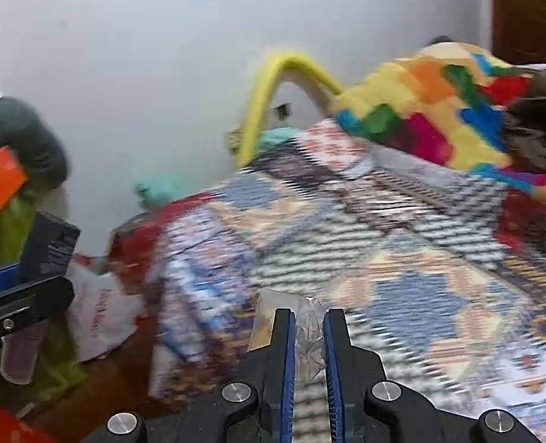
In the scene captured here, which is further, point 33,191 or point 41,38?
point 33,191

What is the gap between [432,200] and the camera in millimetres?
662

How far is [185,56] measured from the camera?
1172 mm

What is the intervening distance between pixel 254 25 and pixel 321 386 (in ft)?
4.259

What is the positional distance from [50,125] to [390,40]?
5.521ft

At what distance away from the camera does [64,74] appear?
94.2 cm

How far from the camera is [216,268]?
0.529 meters

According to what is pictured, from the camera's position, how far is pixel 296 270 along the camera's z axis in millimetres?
539

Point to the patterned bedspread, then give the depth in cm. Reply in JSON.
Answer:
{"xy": [432, 290], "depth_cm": 45.2}

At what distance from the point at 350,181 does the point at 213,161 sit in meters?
0.799

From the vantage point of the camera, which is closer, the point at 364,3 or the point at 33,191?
the point at 33,191

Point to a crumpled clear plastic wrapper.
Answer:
[308, 343]

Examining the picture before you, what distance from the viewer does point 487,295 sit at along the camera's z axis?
1.384 ft

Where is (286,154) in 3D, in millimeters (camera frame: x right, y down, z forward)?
(29, -153, 826)

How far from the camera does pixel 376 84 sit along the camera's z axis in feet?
2.825

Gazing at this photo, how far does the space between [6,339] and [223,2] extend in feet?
4.346

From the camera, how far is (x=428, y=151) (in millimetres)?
719

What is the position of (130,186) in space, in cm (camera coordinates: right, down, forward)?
(-52.2, -13.0, 125.7)

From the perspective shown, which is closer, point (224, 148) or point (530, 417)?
point (530, 417)
